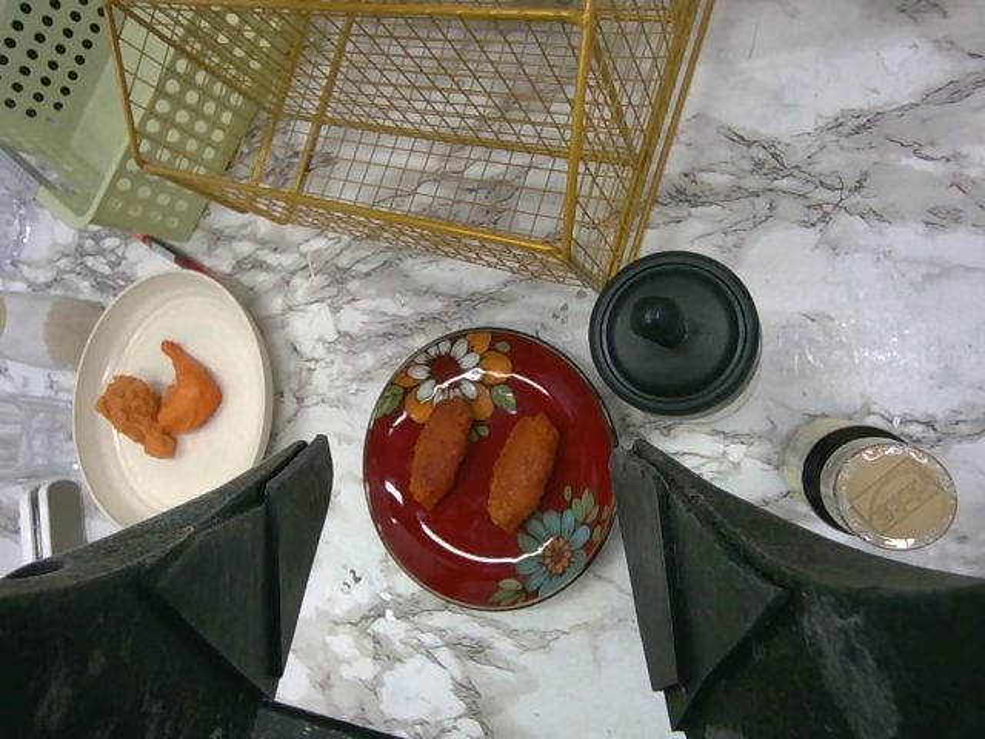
If this photo were flipped left-to-right, on which side would the black lid appear, right or left?
(A) left
(B) right
A
Turning the image 90 degrees counterclockwise, in which half would the black lid land, bottom or top?
(A) top
(B) bottom
A
Suppose the image is cut in two down the middle and only the left piece is saved. Is the part of the cream plate at pixel (182, 307) in the saved piece?
(A) yes
(B) no
A
In the picture, is moving to the cream plate at pixel (182, 307) from the centre a move towards or away from the left edge?
(A) towards
(B) away from
A
